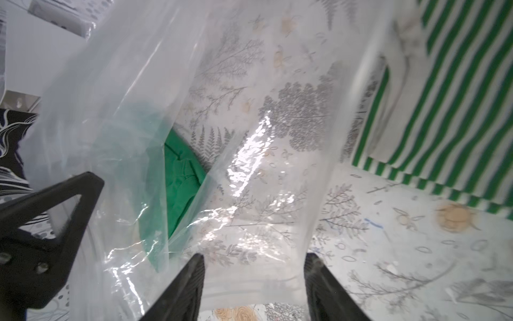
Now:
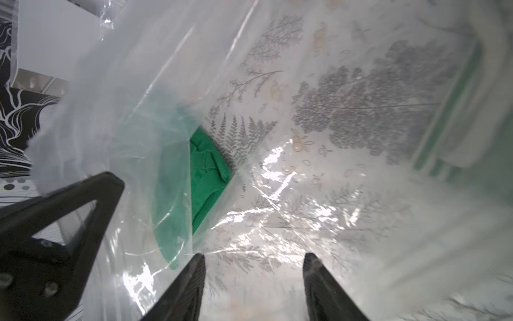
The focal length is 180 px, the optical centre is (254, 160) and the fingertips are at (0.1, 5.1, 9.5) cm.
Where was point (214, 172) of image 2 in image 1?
[192, 178]
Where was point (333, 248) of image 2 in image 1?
[298, 239]
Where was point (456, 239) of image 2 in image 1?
[387, 220]
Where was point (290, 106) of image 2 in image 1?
[257, 116]
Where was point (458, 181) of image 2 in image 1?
[384, 173]
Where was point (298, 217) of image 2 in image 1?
[268, 214]
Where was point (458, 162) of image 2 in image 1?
[381, 158]
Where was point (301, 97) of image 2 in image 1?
[266, 109]
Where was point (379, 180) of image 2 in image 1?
[329, 177]
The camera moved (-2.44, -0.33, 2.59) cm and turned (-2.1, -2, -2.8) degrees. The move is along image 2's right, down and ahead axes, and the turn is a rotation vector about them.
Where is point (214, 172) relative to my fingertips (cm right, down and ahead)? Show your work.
Same point in image 1: (192, 178)
Lens distortion: small, but non-square pixels can throw off triangulation
Depth ≈ 23.3 cm
Right of the camera ≈ -5.2 cm
Down from the camera ≈ 1.4 cm
Offset = (right, down, depth) − fingertips = (-5.2, 1.4, 23.3) − (0.1, 5.1, 9.5) = (-5.3, -3.7, 13.8) cm
Would the fingertips close on that exact spot? no
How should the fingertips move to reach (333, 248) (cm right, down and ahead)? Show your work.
Same point in image 1: (298, 239)
Lens distortion: small
With the camera's turn undone = (298, 239) rotated by (2.1, 2, 2.8) degrees = (300, 234)
Parallax in x = 300 − 333 = -33 px
Pixels from centre = 300 − 254 = 46 px
Depth = (focal length × move right − pixels from centre × move ahead) ÷ parallax = (180 × (-2.44) − 46 × 2.59) ÷ (-33) = (-439.2 − 119.14) ÷ (-33) = -558.34 ÷ (-33) = 16.9 cm
Right of the camera ≈ 7.5 cm
Down from the camera ≈ 7.7 cm
Offset = (right, down, depth) − fingertips = (7.5, 7.7, 16.9) − (0.1, 5.1, 9.5) = (7.4, 2.6, 7.4) cm
Would the fingertips close on that exact spot? no
